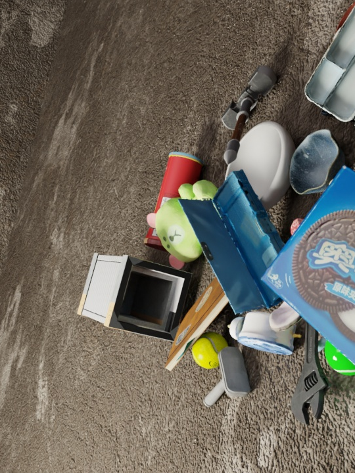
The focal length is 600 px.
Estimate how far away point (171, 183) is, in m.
1.30
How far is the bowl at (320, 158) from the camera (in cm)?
98.4
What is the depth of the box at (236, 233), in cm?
100.0
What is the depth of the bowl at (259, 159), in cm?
110.1
